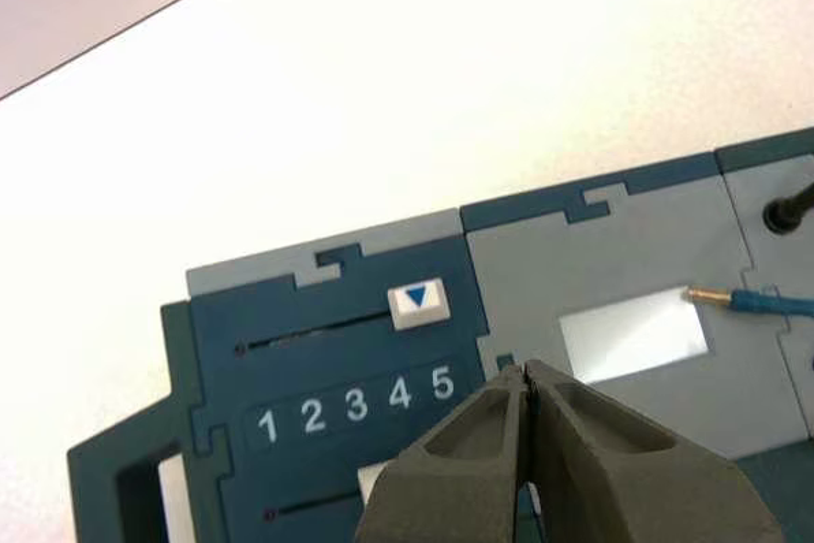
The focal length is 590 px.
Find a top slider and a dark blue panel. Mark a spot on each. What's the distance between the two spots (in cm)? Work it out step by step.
Top slider: pixel (418, 302), depth ≈ 19.2 cm
Dark blue panel: pixel (318, 365), depth ≈ 20.1 cm
Difference across the image ≈ 4.1 cm
Depth difference = 20.1 − 19.2 = 0.9 cm
Straight-line distance = √(difference across the image² + depth difference²) = √(4.1² + 0.9²) = 4.2 cm
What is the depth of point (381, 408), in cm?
19.9
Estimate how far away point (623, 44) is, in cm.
32.5
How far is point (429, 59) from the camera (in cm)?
32.0
